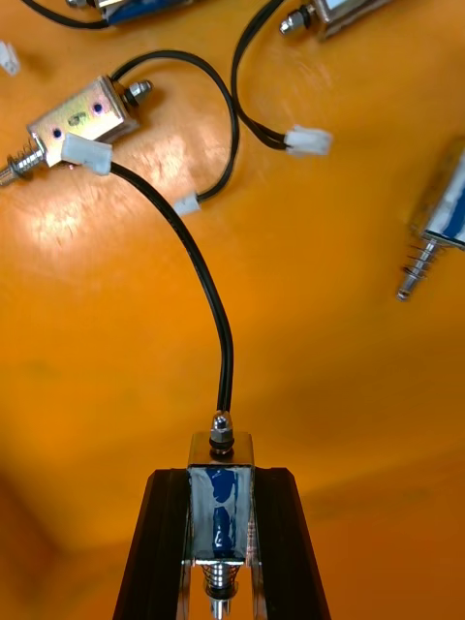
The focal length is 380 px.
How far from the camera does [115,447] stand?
6.71 inches

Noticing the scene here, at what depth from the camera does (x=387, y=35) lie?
111mm

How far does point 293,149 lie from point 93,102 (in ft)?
0.22

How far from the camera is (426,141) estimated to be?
0.12 meters

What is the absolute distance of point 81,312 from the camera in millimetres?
149

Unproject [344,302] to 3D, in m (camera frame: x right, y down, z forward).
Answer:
(0.044, 0.001, 0.139)

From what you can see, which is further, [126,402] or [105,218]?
[126,402]

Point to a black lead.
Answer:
(206,279)

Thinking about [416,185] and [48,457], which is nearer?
[416,185]

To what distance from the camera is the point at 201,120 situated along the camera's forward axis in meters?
0.12

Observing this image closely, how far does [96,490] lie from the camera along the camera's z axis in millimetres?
180

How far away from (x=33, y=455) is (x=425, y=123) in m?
0.21

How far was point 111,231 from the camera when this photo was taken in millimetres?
137

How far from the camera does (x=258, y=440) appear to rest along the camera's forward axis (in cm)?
16.2

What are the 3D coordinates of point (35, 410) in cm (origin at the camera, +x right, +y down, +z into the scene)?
(-8.3, 4.9, 16.7)

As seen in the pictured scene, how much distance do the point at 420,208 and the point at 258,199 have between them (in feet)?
0.18

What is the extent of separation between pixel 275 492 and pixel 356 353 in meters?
0.07

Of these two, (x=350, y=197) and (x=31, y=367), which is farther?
(x=31, y=367)
